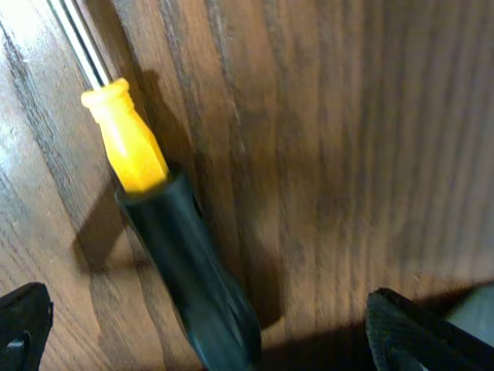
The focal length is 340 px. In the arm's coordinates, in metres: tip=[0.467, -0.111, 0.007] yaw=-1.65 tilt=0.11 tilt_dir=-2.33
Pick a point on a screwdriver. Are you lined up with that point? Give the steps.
Screwdriver: pixel (176, 258)
Where the gripper would land: (207, 304)
Gap right in the picture ~ -0.008 m
Gap up in the picture ~ 0.017 m
Picture right, in the arm's axes = (cos(yaw), sin(yaw)) = (cos(-1.65), sin(-1.65)) = (-0.079, -0.997)
Picture up, in the arm's axes = (-sin(yaw), cos(yaw)) = (0.997, -0.079)
Move = gap right * picture right + gap up * picture up = -0.008 * (-0.079, -0.997) + 0.017 * (0.997, -0.079) = (0.018, 0.007) m
Goal = tip + move = (0.467, -0.111) + (0.018, 0.007) = (0.485, -0.104) m
Length of the move = sqrt(0.018**2 + 0.007**2) = 0.019 m
Lined up (within 0.02 m)? 0.019 < 0.02, so yes
